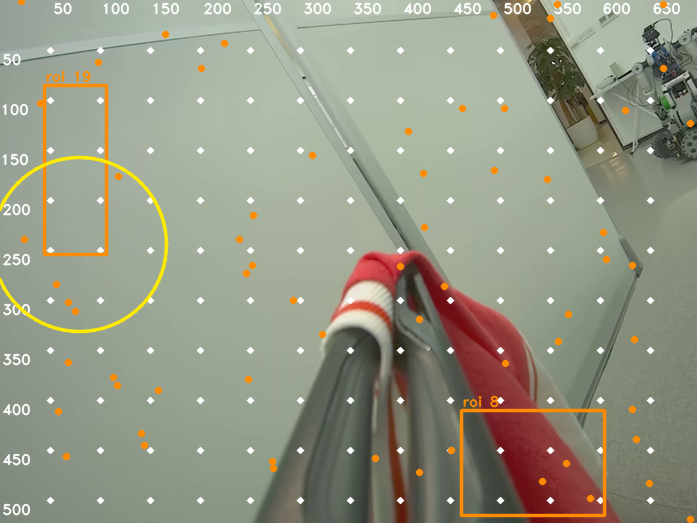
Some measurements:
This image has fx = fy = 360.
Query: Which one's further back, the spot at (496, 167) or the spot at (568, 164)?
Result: the spot at (568, 164)
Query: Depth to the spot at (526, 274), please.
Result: 92 cm
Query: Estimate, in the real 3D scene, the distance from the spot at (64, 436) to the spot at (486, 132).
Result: 108 cm
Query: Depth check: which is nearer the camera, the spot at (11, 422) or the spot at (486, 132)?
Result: the spot at (11, 422)
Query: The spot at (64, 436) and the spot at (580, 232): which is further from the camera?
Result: the spot at (580, 232)
